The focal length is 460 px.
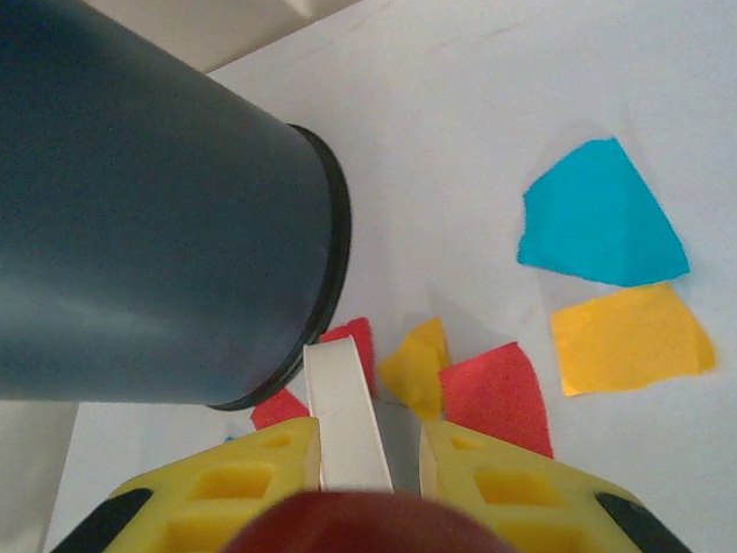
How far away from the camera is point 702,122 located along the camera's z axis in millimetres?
191

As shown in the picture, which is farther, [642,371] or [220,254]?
[220,254]

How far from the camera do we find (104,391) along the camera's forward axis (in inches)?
9.76

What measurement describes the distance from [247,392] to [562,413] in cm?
19.9

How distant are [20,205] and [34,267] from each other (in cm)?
2.5

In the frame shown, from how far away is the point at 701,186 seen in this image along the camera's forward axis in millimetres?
186

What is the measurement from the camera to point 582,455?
0.625 ft

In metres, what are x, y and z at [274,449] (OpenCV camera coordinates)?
(-0.016, 0.029, 0.076)

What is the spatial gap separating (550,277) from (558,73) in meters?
0.11

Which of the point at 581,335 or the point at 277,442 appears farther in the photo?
the point at 581,335

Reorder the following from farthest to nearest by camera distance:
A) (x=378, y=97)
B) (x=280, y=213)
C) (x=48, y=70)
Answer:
(x=378, y=97), (x=280, y=213), (x=48, y=70)

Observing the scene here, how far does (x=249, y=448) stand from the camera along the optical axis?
77mm

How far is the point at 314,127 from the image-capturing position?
353 mm

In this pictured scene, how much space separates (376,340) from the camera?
271mm

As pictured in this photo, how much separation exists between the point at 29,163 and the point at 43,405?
1.666 ft

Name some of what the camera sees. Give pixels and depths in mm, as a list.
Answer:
- brush (342, 412): 160 mm

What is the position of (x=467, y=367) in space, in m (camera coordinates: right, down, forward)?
(0.050, 0.046, 0.231)

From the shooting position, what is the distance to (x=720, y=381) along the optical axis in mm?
168
